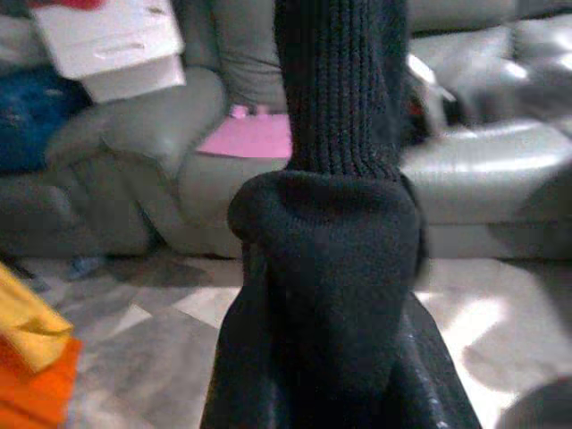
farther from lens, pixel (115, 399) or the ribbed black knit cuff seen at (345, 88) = pixel (115, 399)
